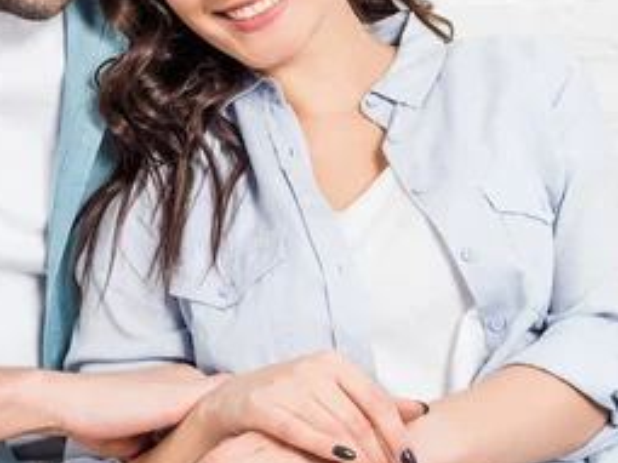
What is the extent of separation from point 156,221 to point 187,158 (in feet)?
0.24

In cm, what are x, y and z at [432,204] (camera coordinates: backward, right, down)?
(-175, 12, -3)

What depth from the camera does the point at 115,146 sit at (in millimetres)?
1847

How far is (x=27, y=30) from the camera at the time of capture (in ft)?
6.07

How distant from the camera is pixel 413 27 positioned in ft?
6.26

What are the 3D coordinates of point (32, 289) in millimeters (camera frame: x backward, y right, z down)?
(-1837, -276, 58)

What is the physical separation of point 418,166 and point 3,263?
42 centimetres

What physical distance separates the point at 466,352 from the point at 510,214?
140 millimetres

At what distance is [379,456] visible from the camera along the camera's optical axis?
154 centimetres

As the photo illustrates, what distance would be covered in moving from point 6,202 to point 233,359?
0.93 feet

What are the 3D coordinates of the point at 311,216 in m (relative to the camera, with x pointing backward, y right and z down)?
(-1.76, 0.00, -0.01)

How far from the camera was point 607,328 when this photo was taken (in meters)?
1.71

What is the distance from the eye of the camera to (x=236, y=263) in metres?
1.76

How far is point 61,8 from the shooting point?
5.90 feet

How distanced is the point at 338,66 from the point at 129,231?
0.27 metres

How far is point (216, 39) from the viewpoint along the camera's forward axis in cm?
181

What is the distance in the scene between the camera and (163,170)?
183 cm

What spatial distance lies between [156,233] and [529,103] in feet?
1.28
